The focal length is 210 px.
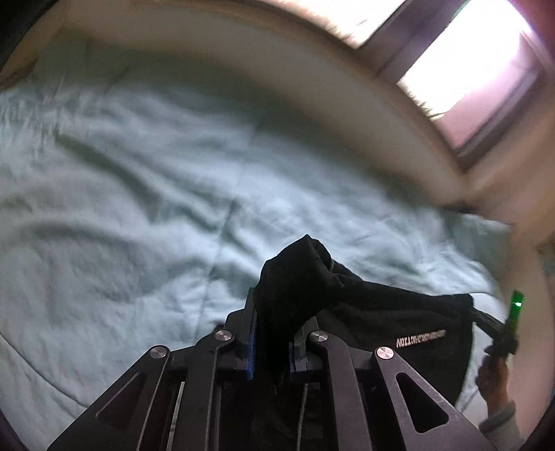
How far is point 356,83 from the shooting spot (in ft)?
1.270

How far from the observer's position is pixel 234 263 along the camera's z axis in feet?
0.839

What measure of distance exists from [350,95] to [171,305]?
0.555 m

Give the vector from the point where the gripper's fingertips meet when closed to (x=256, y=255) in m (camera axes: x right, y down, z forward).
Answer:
(-0.020, -0.010, 0.147)

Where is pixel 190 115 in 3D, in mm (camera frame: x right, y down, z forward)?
(-145, -215, 318)

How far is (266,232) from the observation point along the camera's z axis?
0.303 meters

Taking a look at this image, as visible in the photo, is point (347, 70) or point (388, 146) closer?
point (347, 70)

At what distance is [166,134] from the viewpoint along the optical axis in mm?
276

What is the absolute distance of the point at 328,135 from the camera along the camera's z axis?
0.502 meters

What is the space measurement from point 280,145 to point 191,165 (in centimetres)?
20.2

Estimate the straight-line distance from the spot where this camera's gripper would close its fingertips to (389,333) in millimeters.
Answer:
128

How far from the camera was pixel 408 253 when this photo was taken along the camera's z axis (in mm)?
476

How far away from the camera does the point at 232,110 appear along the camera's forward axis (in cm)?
37.4

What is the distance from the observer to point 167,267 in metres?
0.209

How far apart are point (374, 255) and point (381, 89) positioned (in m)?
0.402

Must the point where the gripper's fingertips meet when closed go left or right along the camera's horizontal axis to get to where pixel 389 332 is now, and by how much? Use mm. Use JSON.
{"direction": "right", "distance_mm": 109}

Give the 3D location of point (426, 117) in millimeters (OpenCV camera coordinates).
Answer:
(520, -402, 503)

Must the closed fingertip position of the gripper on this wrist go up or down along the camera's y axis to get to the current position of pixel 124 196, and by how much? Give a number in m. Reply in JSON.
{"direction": "up", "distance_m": 0.083}

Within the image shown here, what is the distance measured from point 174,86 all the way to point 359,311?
0.489 m

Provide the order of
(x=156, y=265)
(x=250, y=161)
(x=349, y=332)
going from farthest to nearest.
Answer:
1. (x=250, y=161)
2. (x=156, y=265)
3. (x=349, y=332)

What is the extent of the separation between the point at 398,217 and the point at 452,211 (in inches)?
14.97

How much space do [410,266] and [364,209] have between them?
194 mm

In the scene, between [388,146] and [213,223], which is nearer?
[213,223]

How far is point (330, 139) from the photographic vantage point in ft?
1.648

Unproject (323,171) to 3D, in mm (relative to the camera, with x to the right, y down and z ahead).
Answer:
(109, -142, 444)

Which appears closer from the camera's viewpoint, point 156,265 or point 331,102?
point 156,265

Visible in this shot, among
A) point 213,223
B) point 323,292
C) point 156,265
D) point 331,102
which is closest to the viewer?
point 323,292
